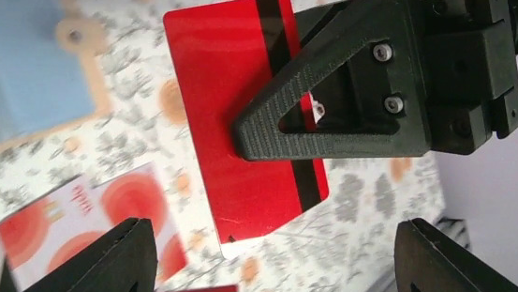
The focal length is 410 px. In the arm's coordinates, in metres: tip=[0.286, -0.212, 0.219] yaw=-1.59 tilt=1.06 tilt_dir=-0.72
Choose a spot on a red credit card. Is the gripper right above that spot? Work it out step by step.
Red credit card: at (233, 38)
Going straight down, the gripper lands at: (4, 226)
Error right in the image ≈ 0.012 m
Error up in the image ≈ 0.064 m
Image right, in the arm's axes = (cos(yaw), sin(yaw)) = (cos(-1.59), sin(-1.59)) = (-0.019, -1.000)
Image up, in the arm's axes = (-sin(yaw), cos(yaw)) = (1.000, -0.019)
Move = error right * image right + error up * image up = 0.012 * (-0.019, -1.000) + 0.064 * (1.000, -0.019) = (0.064, -0.013) m
Target = tip + move = (0.286, -0.212) + (0.064, -0.013) = (0.350, -0.225) m
Length of the move = sqrt(0.064^2 + (-0.013)^2) = 0.065 m
Lined up (within 0.02 m)? 0.065 >= 0.02, so no
